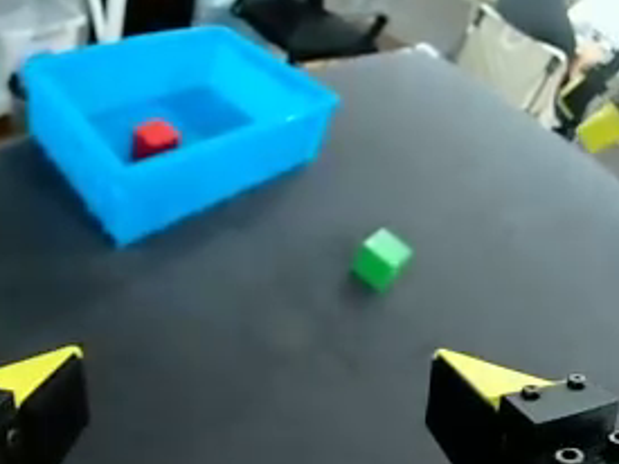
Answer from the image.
measured depth of the point at column 219, row 70	48.2 centimeters
the point at column 401, row 95 distance to camera	66.6 centimeters
the point at column 365, row 368 distance to camera	30.7 centimeters
the point at column 185, row 109 depth estimate	45.6 centimeters
the point at column 41, row 61 camera range	32.2 centimeters
Distance (the point at column 365, row 368, the point at column 401, row 95)	47.0 centimeters
the point at column 253, row 3 to the point at column 406, row 460 depth separation	143.5 centimeters
the point at column 253, row 3 ↔ the point at column 185, row 109 distance	146.6 centimeters
